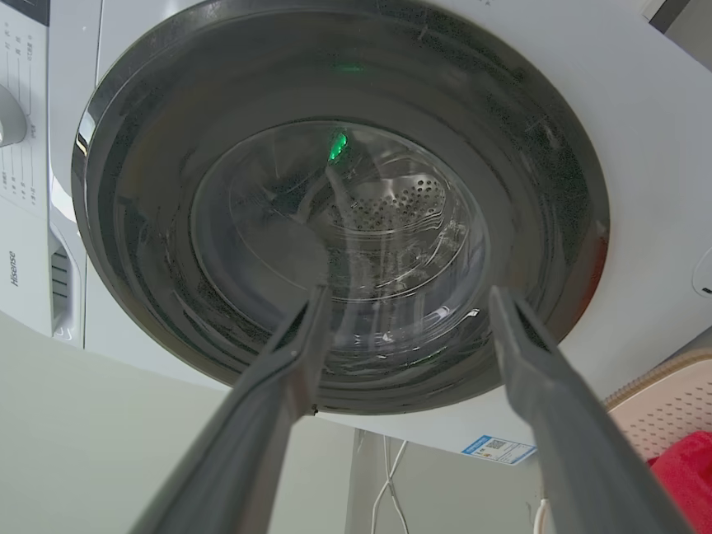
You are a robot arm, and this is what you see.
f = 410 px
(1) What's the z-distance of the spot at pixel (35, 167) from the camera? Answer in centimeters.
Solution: About 43 cm.
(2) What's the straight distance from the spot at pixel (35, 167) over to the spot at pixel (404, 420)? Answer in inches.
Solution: About 21 in.
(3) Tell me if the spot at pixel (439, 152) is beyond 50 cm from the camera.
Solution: Nope.
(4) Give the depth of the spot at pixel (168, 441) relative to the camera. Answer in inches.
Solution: About 50 in.
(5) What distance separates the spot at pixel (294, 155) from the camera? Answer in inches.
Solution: About 16 in.
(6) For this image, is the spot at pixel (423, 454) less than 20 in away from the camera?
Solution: Nope.
